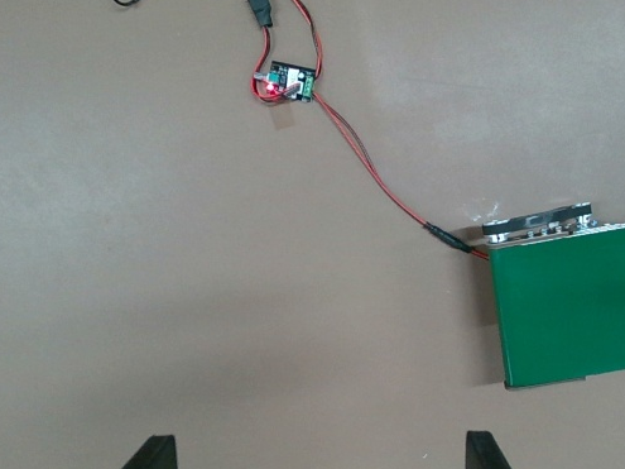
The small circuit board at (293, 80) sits 44.6 cm from the gripper's fingertips.
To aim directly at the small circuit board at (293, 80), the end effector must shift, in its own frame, up.
